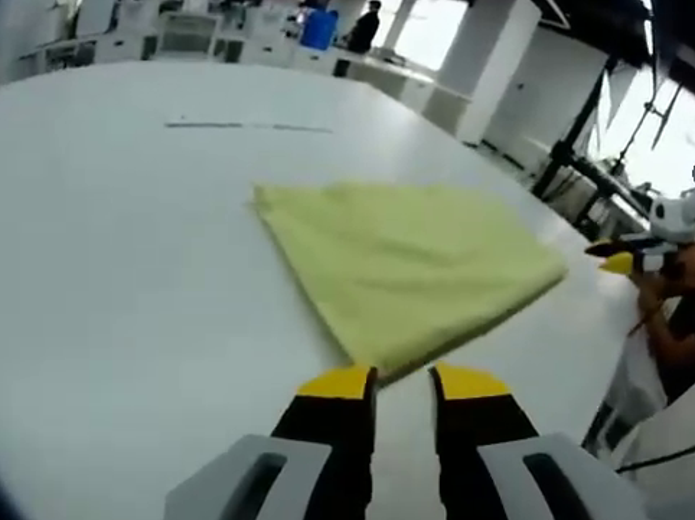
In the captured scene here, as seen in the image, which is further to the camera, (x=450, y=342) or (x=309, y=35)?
(x=309, y=35)

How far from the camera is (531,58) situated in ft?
11.11

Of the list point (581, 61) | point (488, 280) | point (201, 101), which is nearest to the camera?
point (488, 280)

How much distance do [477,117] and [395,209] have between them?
4235mm

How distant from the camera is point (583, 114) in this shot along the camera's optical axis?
59.5 centimetres

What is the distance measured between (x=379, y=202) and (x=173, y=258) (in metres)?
0.23

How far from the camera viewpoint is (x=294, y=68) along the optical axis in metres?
2.02

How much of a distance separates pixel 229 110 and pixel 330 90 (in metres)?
0.43

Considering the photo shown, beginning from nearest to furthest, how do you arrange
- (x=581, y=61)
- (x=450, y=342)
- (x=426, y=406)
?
(x=426, y=406)
(x=450, y=342)
(x=581, y=61)

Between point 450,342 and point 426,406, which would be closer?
point 426,406

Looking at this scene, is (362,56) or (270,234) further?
(362,56)

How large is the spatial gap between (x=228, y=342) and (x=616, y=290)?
572 millimetres

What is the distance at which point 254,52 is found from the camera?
1.79 meters

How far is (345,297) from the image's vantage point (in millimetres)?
232

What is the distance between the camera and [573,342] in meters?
0.26

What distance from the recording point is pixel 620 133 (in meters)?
2.65

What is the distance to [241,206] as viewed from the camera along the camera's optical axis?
280 mm

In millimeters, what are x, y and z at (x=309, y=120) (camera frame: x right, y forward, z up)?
(-78, 522, 253)

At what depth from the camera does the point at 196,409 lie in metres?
0.14

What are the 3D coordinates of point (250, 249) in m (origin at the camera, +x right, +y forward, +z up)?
(-0.080, 0.242, 0.007)

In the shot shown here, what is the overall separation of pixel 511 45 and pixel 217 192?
445.1cm

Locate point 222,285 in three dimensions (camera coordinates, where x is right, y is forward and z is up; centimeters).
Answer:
(-9.0, 20.8, -1.9)

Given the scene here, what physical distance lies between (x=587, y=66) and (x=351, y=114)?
466.5 centimetres
